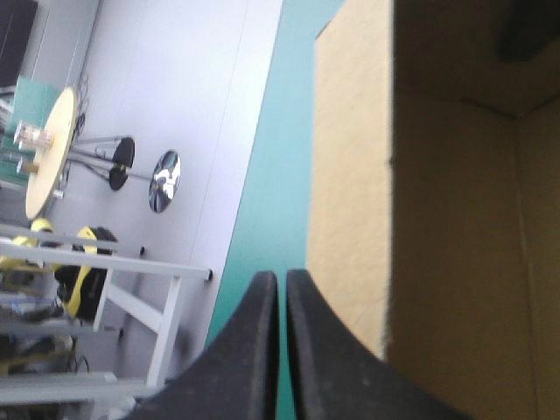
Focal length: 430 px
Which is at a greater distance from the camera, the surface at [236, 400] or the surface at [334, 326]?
The surface at [334, 326].

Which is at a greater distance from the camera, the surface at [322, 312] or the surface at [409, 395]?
The surface at [322, 312].

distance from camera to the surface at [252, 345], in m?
0.080 m.

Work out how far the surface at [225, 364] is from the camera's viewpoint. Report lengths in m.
0.074 m.

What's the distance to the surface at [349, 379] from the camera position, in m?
0.068 m.

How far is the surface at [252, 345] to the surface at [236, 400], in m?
0.018 m.

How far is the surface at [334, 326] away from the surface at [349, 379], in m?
0.018 m.

